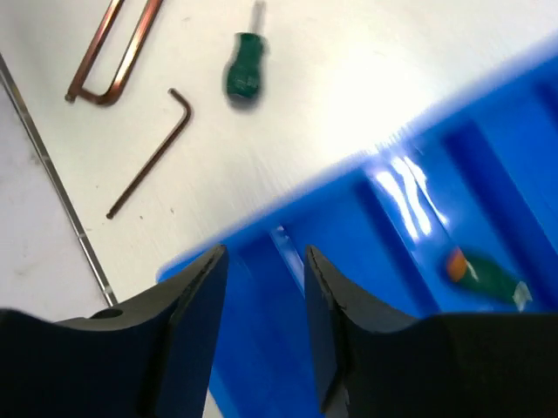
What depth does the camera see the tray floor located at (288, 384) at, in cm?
Relative to the camera, the tray floor located at (288, 384) sits at a depth of 31.9 centimeters.
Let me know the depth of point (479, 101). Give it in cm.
The distance between the camera and point (479, 101) comes out to 20.9 centimeters.
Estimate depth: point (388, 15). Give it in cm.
From the viewpoint of this photo, point (388, 15) is 29.5 centimeters away.
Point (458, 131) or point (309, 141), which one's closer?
Comparing point (309, 141) with point (458, 131), the nearer to the camera is point (458, 131).
